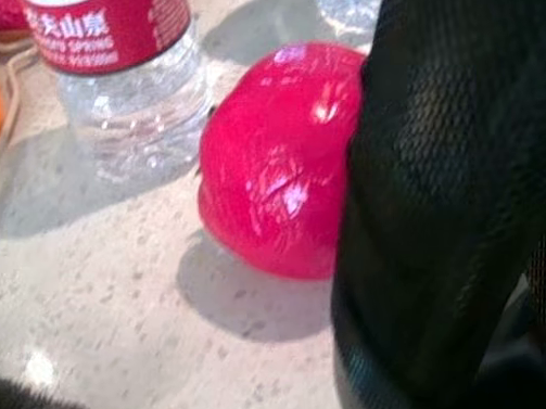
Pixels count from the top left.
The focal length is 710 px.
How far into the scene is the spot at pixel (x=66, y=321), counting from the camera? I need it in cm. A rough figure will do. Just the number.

26

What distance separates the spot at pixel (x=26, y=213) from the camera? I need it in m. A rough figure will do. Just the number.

0.30

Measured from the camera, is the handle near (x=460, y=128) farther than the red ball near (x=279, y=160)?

Nope.

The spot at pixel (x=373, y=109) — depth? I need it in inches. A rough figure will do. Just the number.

4

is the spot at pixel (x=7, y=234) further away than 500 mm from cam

Nope.

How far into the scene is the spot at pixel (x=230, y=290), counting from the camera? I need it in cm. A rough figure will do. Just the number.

26

